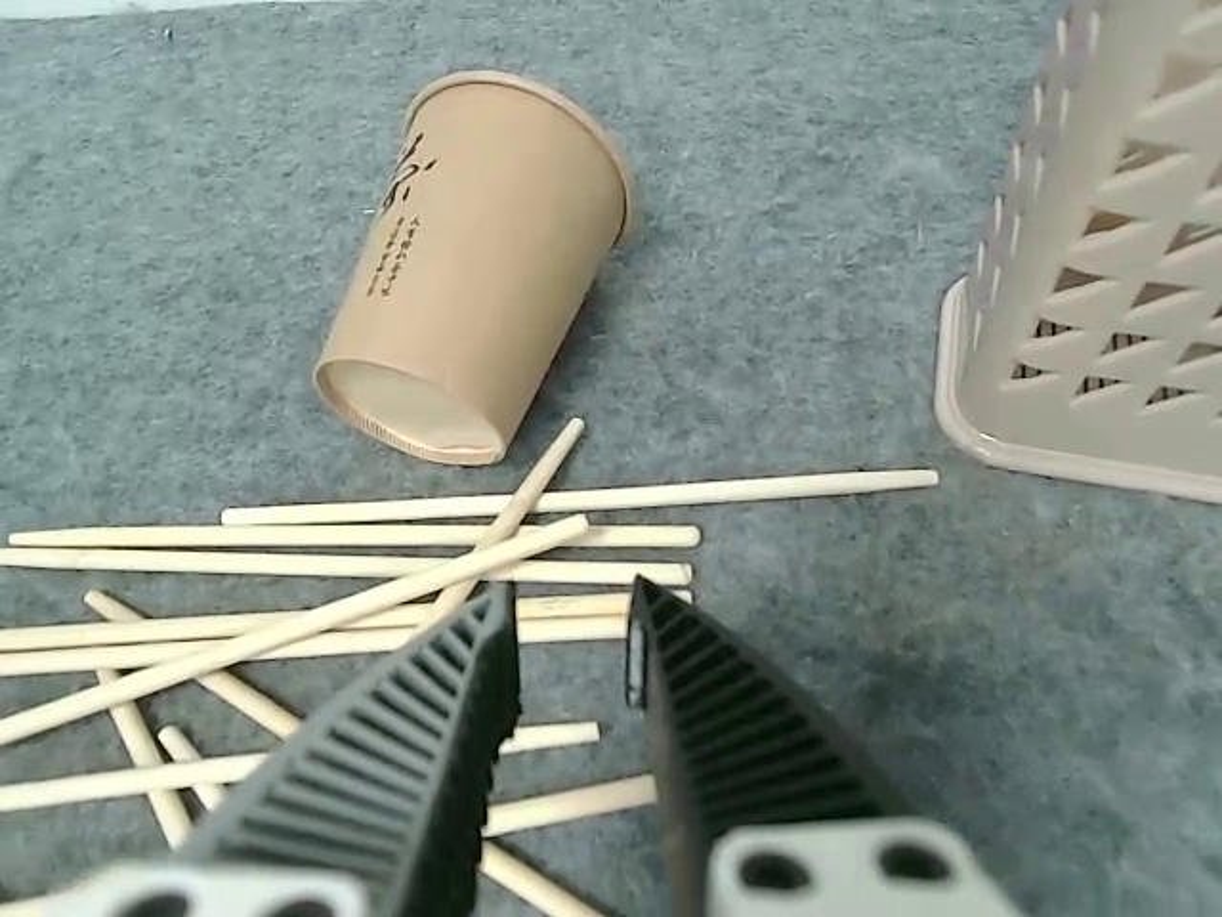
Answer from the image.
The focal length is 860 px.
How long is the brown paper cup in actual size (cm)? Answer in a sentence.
That's around 10 cm.
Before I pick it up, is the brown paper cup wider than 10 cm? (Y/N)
N
